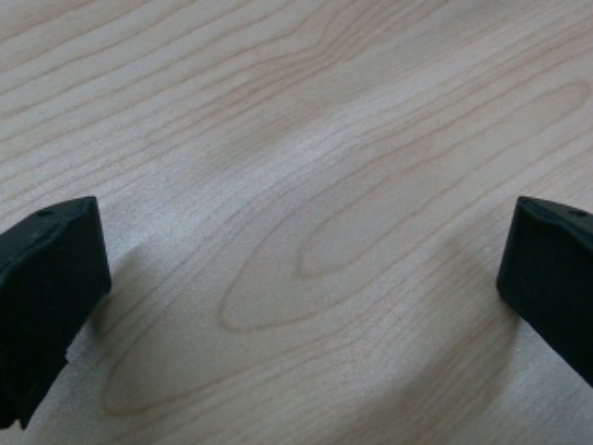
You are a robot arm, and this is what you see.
Q1. Distance of the surface at (x=466, y=310) from the lens? Use a full sentence.
A1. Along the camera's viewing axis, the surface at (x=466, y=310) is 11.7 cm out.

Q2. Give an estimate of the distance between the surface at (x=466, y=310) and the surface at (x=267, y=58). Use a full sentence.
A2. The segment joining the surface at (x=466, y=310) and the surface at (x=267, y=58) has a length of 10.5 cm.

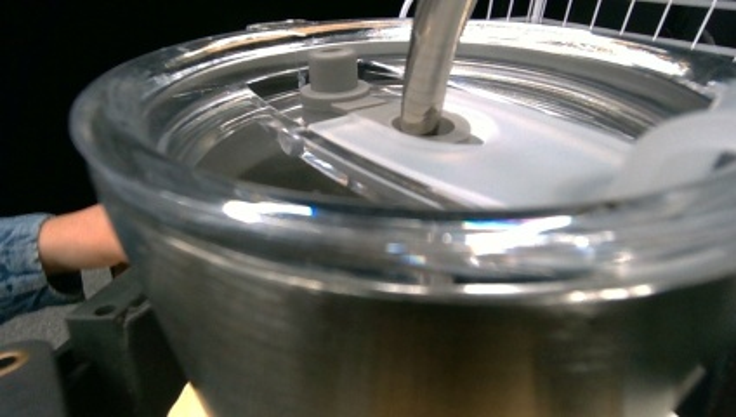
Q3. Distance of the surface at (x=47, y=275) from the lens? Use a full sentence.
A3. Along the camera's viewing axis, the surface at (x=47, y=275) is 33.1 cm out.

Q4. Give an estimate of the distance between the surface at (x=47, y=275) and the surface at (x=110, y=247). Use a full sentence.
A4. The segment joining the surface at (x=47, y=275) and the surface at (x=110, y=247) has a length of 5.9 cm.

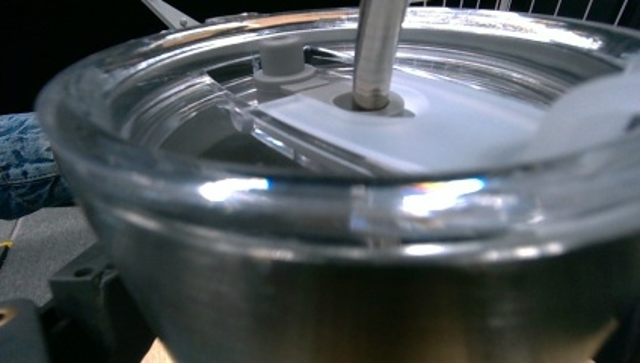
Q5. Distance of the surface at (x=17, y=250) from the lens? Use a full sentence.
A5. Along the camera's viewing axis, the surface at (x=17, y=250) is 134.0 cm out.

Q6. Give an estimate of the distance between the surface at (x=24, y=247) and the surface at (x=38, y=250). Use a full sentence.
A6. The segment joining the surface at (x=24, y=247) and the surface at (x=38, y=250) has a length of 7.6 cm.

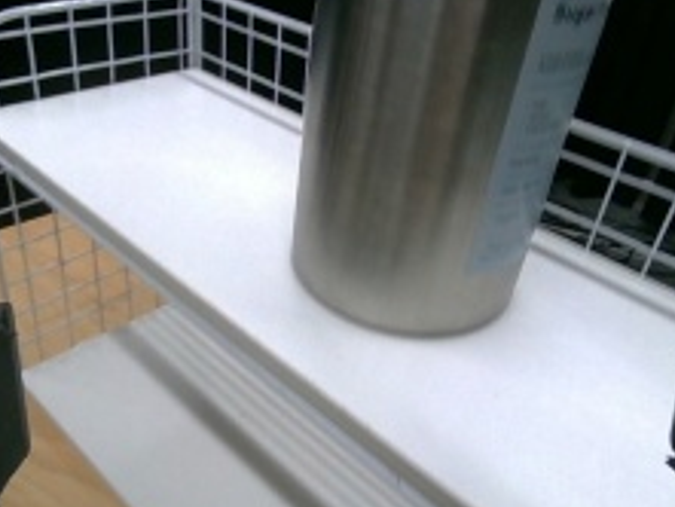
Q7. Distance of the surface at (x=670, y=114) from the lens? Use a full sentence.
A7. Along the camera's viewing axis, the surface at (x=670, y=114) is 201.2 cm out.

Q8. Give an estimate of the distance between the surface at (x=285, y=444) and the surface at (x=138, y=358). Use a full sentence.
A8. The segment joining the surface at (x=285, y=444) and the surface at (x=138, y=358) has a length of 13.2 cm.

